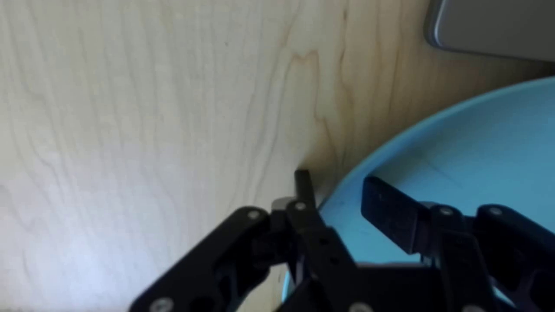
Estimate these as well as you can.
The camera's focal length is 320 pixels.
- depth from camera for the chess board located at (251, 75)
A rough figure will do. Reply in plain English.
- I can't find the chess board in this picture.
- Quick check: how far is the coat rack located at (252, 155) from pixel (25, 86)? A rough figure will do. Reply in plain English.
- No coat rack in view, so I can't say.
- What is the Euclidean distance between pixel (30, 47) and pixel (463, 216)? A rough figure will do. Reply in plain English.
- It comes to 19 cm.
- Can you tell how far the teal plate located at (472, 152) is from the camera? A rough figure will do. Reply in plain English.
- Its depth is about 15 cm.
